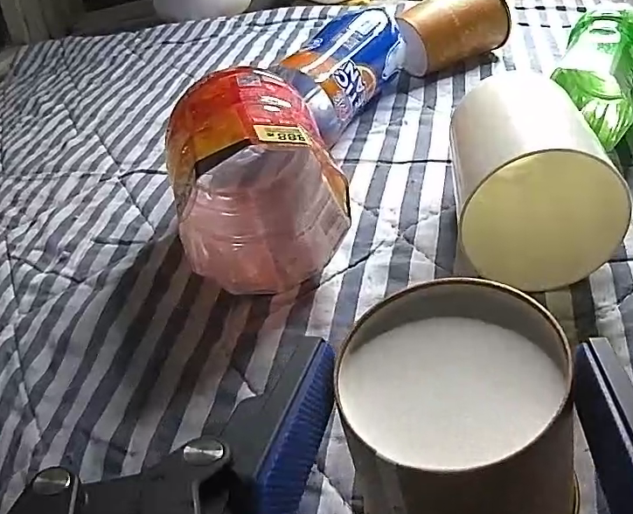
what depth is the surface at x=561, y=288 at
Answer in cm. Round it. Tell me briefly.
The surface at x=561, y=288 appears at a camera distance of 22 cm.
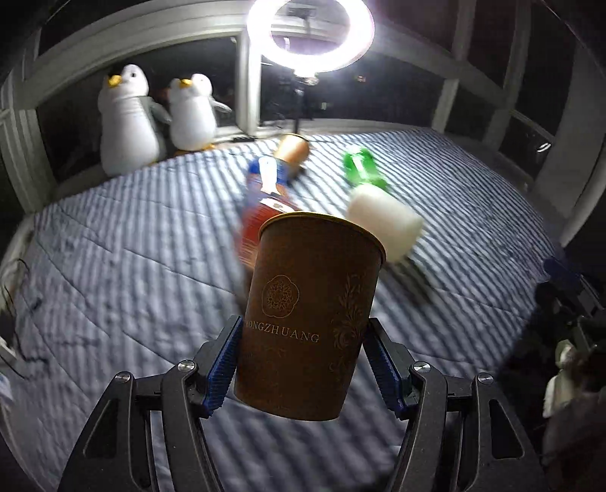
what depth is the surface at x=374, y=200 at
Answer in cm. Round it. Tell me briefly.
The surface at x=374, y=200 appears at a camera distance of 28 cm.
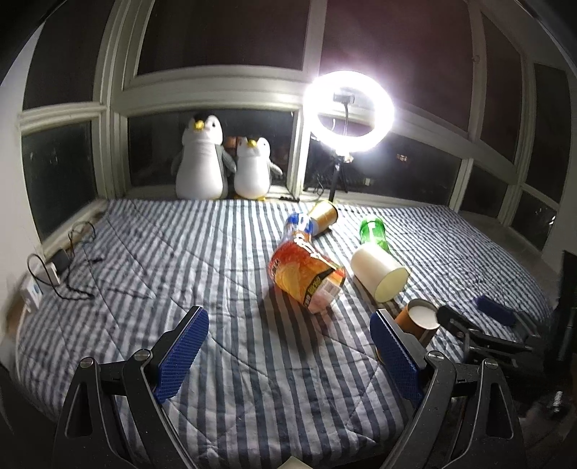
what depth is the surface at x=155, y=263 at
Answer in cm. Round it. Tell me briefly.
The surface at x=155, y=263 appears at a camera distance of 37 cm.
